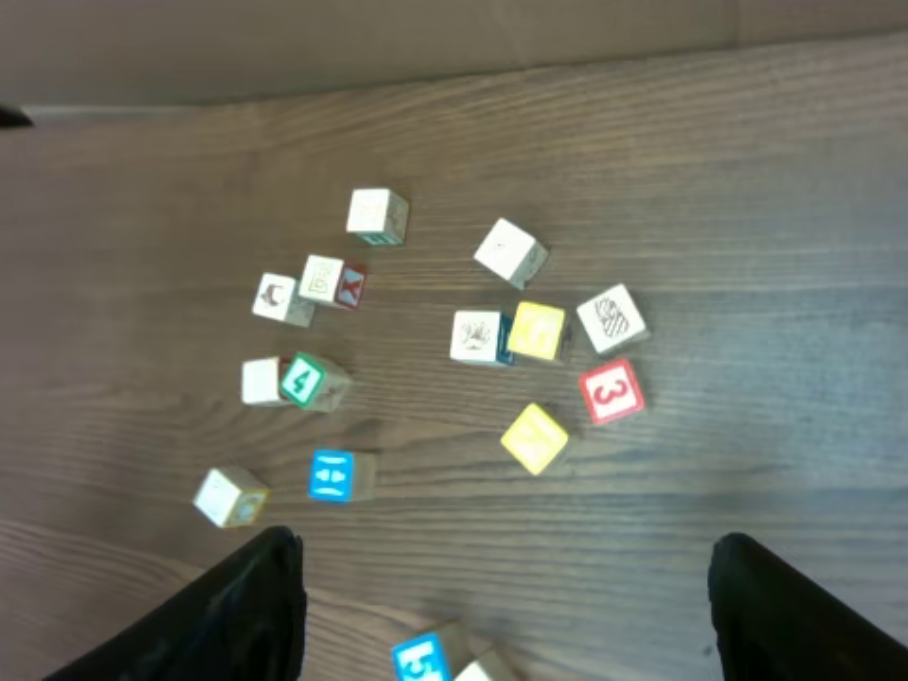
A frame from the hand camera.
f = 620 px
If this image were a map with north pointing down, which of the white cube at (511, 254) or the yellow cube at (536, 437) would lie further north?
A: the yellow cube B: the white cube
=> A
If this image were rotated a full 360 degrees, on which side of the white cube at (511, 254) would the bright blue printed cube at (343, 470) be, right or left?
A: right B: left
=> B
Reading the camera's view from left to right, is the gripper reached before the bright blue printed cube at (343, 470)?
A: no B: yes
=> A
If the photo were rotated 90 degrees clockwise, which would be further right: the bright blue printed cube at (343, 470) or the white cube at (511, 254)?
A: the white cube B: the bright blue printed cube
=> A
